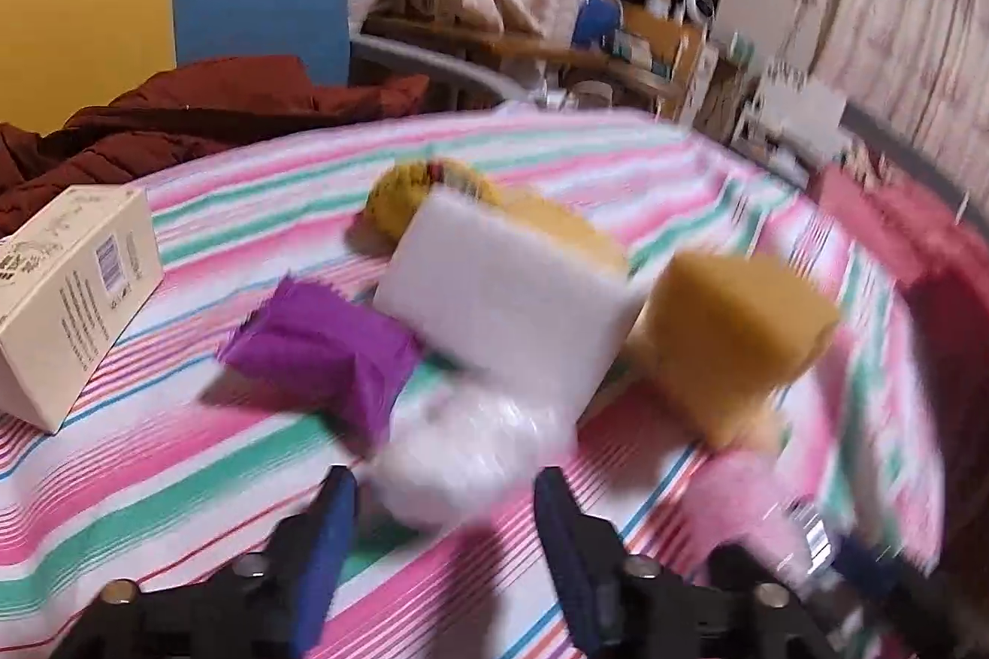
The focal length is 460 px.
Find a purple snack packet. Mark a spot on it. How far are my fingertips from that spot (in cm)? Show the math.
Where the fingertips would meet: pixel (443, 474), depth ≈ 13.1 cm
Purple snack packet: pixel (331, 352), depth ≈ 13.9 cm
Ahead = object depth - fingertip depth = 13.9 - 13.1 = 0.8 cm
Right of the fingertips ≈ -3.4 cm
Down from the fingertips ≈ -3.5 cm
Distance = √(ahead² + right² + down²) = √(0.8² + (-3.4)² + (-3.5)²) = 4.9 cm
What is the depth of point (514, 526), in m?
0.137
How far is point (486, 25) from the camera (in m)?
0.968
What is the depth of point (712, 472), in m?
0.131
